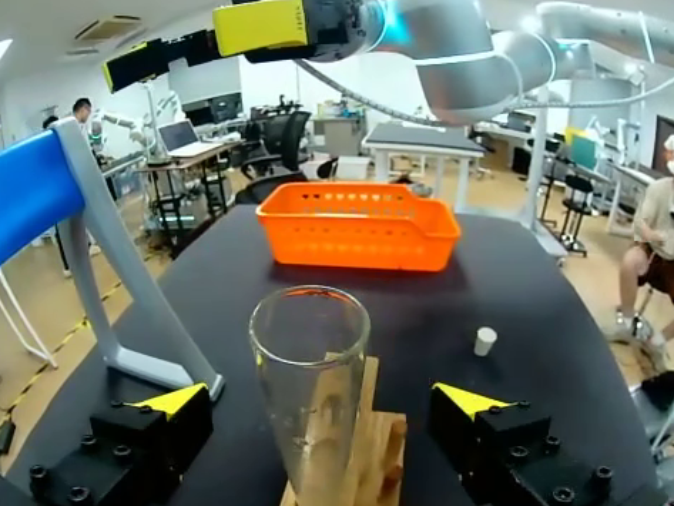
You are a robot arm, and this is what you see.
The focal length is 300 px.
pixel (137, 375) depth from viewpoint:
26 centimetres
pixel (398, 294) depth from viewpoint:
40 centimetres
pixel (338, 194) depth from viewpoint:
53 centimetres
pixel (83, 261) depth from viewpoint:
20 centimetres
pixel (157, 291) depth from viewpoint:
21 centimetres
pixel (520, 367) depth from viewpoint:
27 centimetres
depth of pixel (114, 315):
149 centimetres
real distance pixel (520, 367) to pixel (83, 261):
45 centimetres
